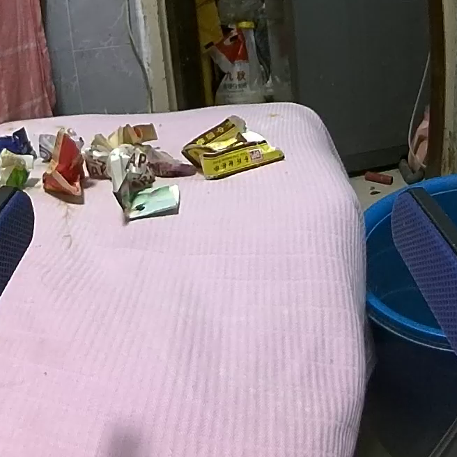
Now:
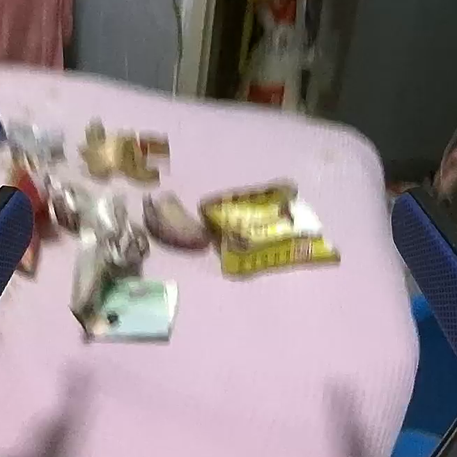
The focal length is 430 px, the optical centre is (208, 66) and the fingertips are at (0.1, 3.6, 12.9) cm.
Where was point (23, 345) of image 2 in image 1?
[86, 235]
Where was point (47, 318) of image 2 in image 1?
[98, 219]
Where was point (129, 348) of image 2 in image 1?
[154, 221]
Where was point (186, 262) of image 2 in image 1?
[180, 179]
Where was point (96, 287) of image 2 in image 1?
[126, 186]
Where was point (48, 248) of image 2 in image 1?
[87, 189]
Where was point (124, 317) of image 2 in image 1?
[147, 205]
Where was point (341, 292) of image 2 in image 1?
[288, 172]
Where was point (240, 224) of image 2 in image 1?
[210, 147]
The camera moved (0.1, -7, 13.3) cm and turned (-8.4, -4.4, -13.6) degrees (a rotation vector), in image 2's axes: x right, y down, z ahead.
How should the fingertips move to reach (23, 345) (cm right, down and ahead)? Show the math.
Match in image 1: (86, 235)
Lens distortion: too large to triangulate
Depth by eye ≈ 14.6 cm
Right of the camera ≈ -8.1 cm
Down from the camera ≈ 12.2 cm
Offset = (right, down, depth) - fingertips = (-8.1, 12.2, 14.6) - (0.1, 3.6, 12.9) = (-8.2, 8.6, 1.7) cm
If I closed now, would that point be between the fingertips? no
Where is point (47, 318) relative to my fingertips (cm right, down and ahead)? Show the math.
Match in image 1: (98, 219)
Lens distortion: too large to triangulate
Depth by eye ≈ 16.3 cm
Right of the camera ≈ -7.4 cm
Down from the camera ≈ 11.6 cm
Offset = (right, down, depth) - fingertips = (-7.4, 11.6, 16.3) - (0.1, 3.6, 12.9) = (-7.5, 8.0, 3.4) cm
If I closed now, would that point be between the fingertips? no
